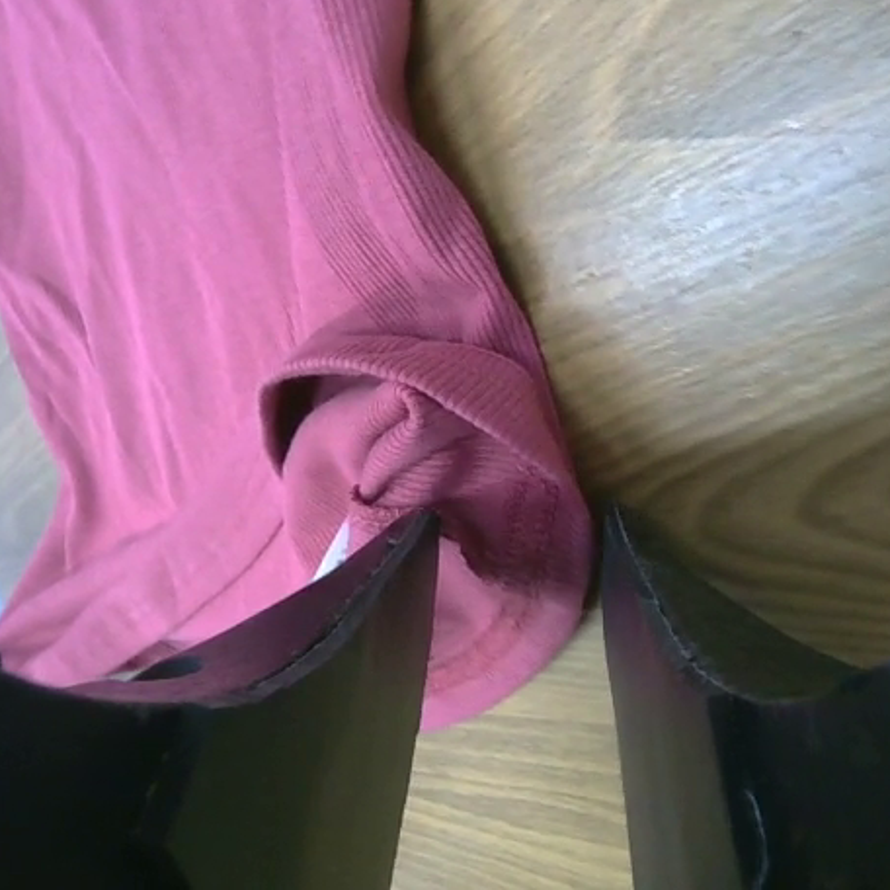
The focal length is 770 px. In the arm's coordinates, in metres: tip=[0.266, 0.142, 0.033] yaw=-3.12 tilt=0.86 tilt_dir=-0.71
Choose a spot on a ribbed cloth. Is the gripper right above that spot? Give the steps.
Ribbed cloth: pixel (330, 270)
Spot straight below the gripper: (536, 516)
Error right in the picture ≈ -0.051 m
Error up in the picture ≈ 0.045 m
Picture right, in the arm's axes = (cos(yaw), sin(yaw)) = (cos(-3.12), sin(-3.12)) = (-1.000, -0.022)
Picture up, in the arm's axes = (-sin(yaw), cos(yaw)) = (0.022, -1.000)
Move = error right × picture right + error up × picture up = -0.051 × (-1.000, -0.022) + 0.045 × (0.022, -1.000) = (0.052, -0.044) m
Target = tip + move = (0.266, 0.142) + (0.052, -0.044) = (0.318, 0.098) m
Distance to move = √(0.052² + (-0.044)²) = 0.068 m
Lined up (within 0.02 m)? 0.068 ≥ 0.02, so no
